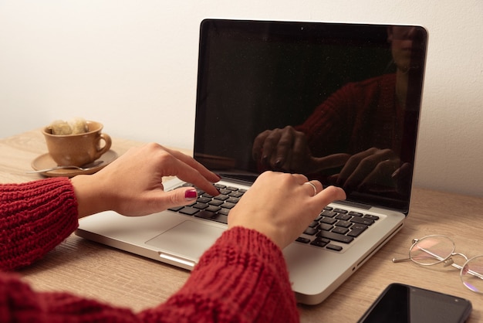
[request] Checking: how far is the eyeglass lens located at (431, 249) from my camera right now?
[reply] 0.918 m
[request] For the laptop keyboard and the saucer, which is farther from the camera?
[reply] The saucer
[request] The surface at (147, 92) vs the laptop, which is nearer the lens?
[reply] The laptop
